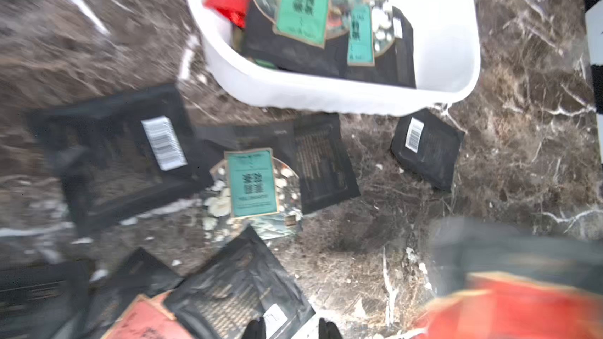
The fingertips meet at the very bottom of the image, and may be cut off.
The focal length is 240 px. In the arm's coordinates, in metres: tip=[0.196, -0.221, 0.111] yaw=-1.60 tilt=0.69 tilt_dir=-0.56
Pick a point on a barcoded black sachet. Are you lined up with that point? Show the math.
Barcoded black sachet: pixel (121, 146)
Where the gripper would land if it went straight down: (250, 281)
Offset right in the picture ≈ -0.089 m
Offset up in the picture ≈ 0.090 m
Picture right, in the arm's axes = (cos(yaw), sin(yaw)) = (cos(-1.60), sin(-1.60)) = (-0.029, -1.000)
Picture up, in the arm's axes = (-sin(yaw), cos(yaw)) = (1.000, -0.029)
Move = offset right × picture right + offset up × picture up = -0.089 × (-0.029, -1.000) + 0.090 × (1.000, -0.029) = (0.093, 0.086) m
New position = tip + move = (0.196, -0.221) + (0.093, 0.086) = (0.289, -0.135) m
Distance to move = √(0.093² + 0.086²) = 0.127 m
Lined up (within 0.02 m)? 0.127 ≥ 0.02, so no
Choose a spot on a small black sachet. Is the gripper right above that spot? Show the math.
Small black sachet: pixel (426, 142)
Where the gripper would land if it went straight down: (250, 281)
Offset right in the picture ≈ 0.193 m
Offset up in the picture ≈ 0.127 m
Picture right, in the arm's axes = (cos(yaw), sin(yaw)) = (cos(-1.60), sin(-1.60)) = (-0.029, -1.000)
Picture up, in the arm's axes = (-sin(yaw), cos(yaw)) = (1.000, -0.029)
Move = offset right × picture right + offset up × picture up = 0.193 × (-0.029, -1.000) + 0.127 × (1.000, -0.029) = (0.121, -0.197) m
New position = tip + move = (0.196, -0.221) + (0.121, -0.197) = (0.317, -0.418) m
Distance to move = √(0.121² + (-0.197)²) = 0.231 m
Lined up (within 0.02 m)? 0.231 ≥ 0.02, so no
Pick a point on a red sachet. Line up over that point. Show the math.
Red sachet: pixel (227, 6)
Where the gripper would land if it went straight down: (250, 281)
Offset right in the picture ≈ -0.026 m
Offset up in the picture ≈ 0.173 m
Picture right, in the arm's axes = (cos(yaw), sin(yaw)) = (cos(-1.60), sin(-1.60)) = (-0.029, -1.000)
Picture up, in the arm's axes = (-sin(yaw), cos(yaw)) = (1.000, -0.029)
Move = offset right × picture right + offset up × picture up = -0.026 × (-0.029, -1.000) + 0.173 × (1.000, -0.029) = (0.174, 0.021) m
New position = tip + move = (0.196, -0.221) + (0.174, 0.021) = (0.370, -0.200) m
Distance to move = √(0.174² + 0.021²) = 0.175 m
Already lined up (within 0.02 m)? 0.175 ≥ 0.02, so no
